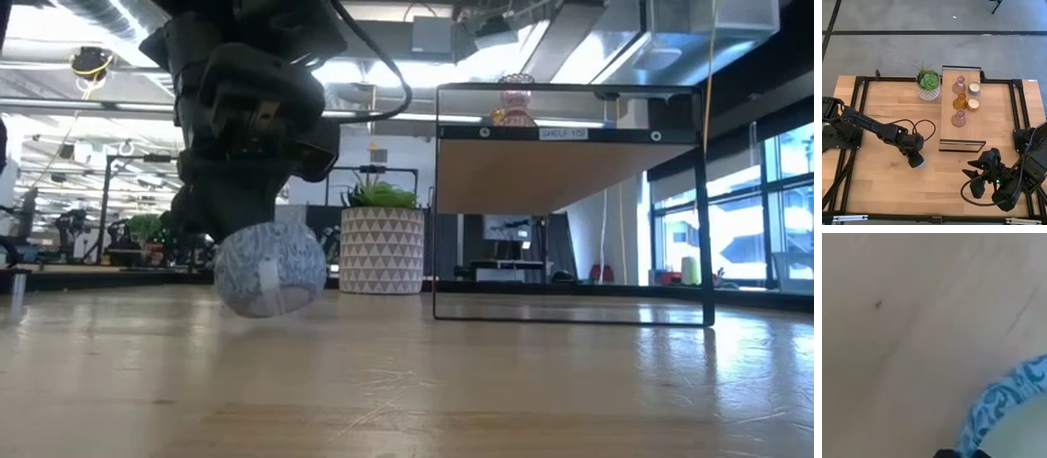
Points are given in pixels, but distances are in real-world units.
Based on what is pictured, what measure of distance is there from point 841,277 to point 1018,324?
0.06 meters

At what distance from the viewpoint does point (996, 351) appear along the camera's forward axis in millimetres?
142

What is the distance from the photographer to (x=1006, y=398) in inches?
3.97

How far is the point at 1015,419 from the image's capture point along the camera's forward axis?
0.11 m

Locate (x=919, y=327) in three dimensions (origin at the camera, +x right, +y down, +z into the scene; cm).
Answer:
(-0.5, -0.5, 13.2)

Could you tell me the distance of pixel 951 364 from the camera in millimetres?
136

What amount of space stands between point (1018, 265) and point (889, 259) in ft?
0.14

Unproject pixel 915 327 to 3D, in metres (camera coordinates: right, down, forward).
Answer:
(-0.006, -0.005, 0.131)

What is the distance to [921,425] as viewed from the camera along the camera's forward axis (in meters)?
0.13

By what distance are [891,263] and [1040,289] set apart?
0.05m

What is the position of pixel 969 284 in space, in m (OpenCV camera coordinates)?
(0.011, -0.018, 0.138)

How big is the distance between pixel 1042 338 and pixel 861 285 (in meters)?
0.06

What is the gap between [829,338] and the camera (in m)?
0.12

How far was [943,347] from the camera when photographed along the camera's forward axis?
5.32 inches

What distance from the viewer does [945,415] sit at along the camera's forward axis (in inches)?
5.38

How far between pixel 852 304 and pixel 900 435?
0.04 meters

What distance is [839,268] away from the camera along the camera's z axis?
0.12 meters
